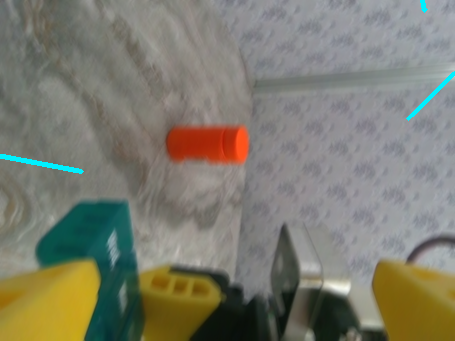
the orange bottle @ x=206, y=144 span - 0.120 m.
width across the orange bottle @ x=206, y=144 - 0.048 m.
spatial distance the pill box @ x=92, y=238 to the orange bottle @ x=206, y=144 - 0.287 m.
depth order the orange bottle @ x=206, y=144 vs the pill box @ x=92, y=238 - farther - The orange bottle.
